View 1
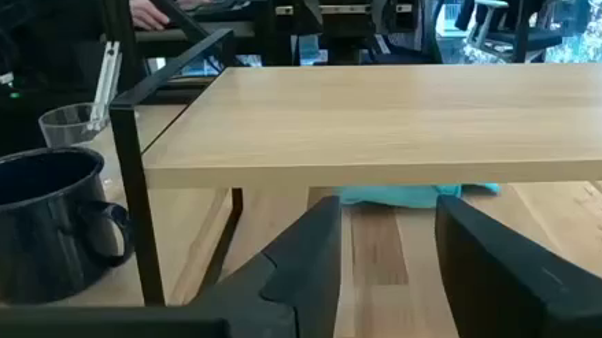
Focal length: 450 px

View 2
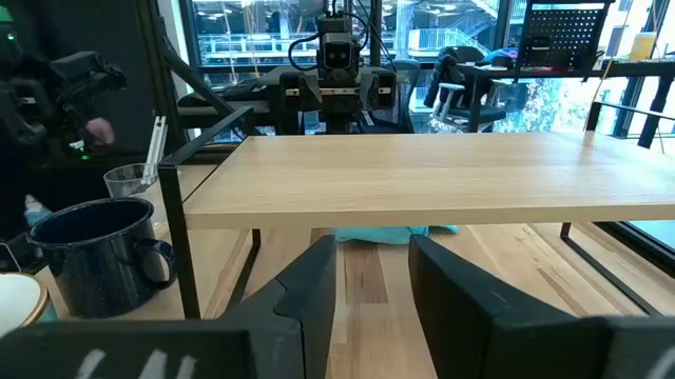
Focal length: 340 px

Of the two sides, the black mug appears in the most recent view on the left.
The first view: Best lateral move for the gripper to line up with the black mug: left.
